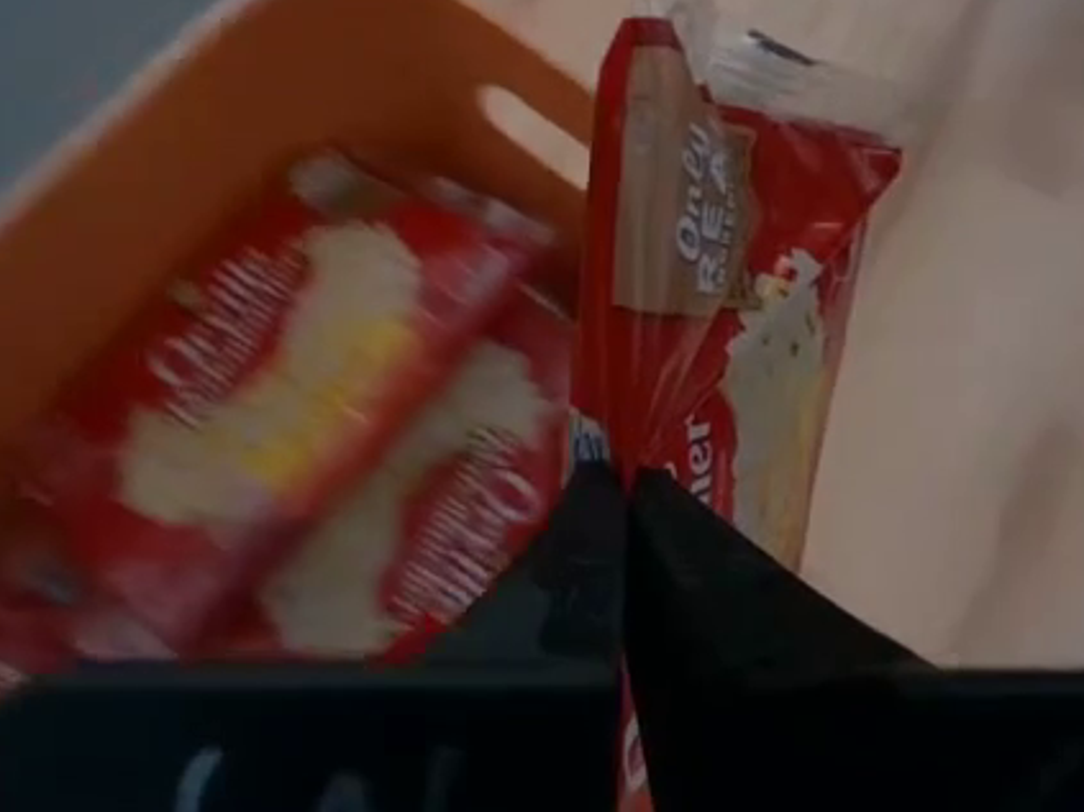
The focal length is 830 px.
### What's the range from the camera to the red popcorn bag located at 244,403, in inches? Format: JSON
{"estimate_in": 9.7}

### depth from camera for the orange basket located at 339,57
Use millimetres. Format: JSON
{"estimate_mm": 274}

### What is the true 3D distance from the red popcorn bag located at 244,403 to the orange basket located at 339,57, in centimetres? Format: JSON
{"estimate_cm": 11.8}

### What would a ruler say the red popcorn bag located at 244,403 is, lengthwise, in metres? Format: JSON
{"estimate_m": 0.153}

